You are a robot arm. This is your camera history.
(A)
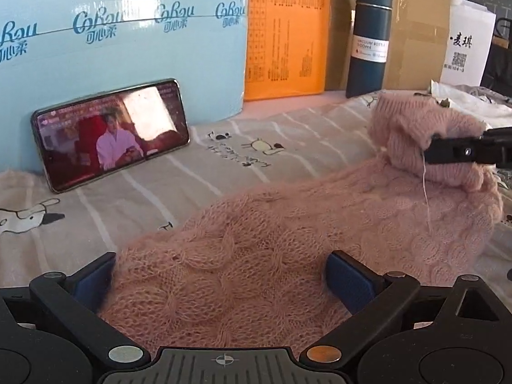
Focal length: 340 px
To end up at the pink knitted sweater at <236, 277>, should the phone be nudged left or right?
right
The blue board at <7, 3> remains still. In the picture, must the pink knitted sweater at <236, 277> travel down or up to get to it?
up
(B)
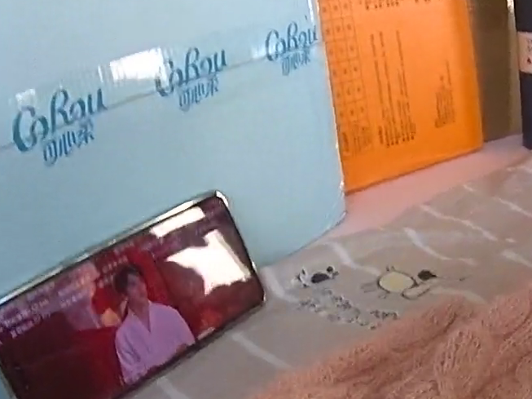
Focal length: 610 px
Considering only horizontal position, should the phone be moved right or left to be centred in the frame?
right
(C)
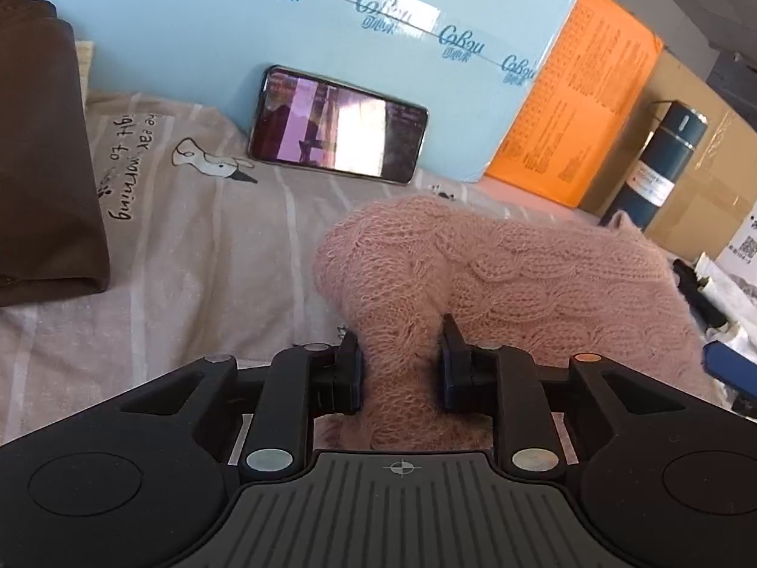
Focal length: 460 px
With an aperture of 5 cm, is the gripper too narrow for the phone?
yes
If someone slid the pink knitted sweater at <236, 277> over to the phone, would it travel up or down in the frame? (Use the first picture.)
up
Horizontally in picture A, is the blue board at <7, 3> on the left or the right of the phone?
left
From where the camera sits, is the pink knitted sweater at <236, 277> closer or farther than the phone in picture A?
closer
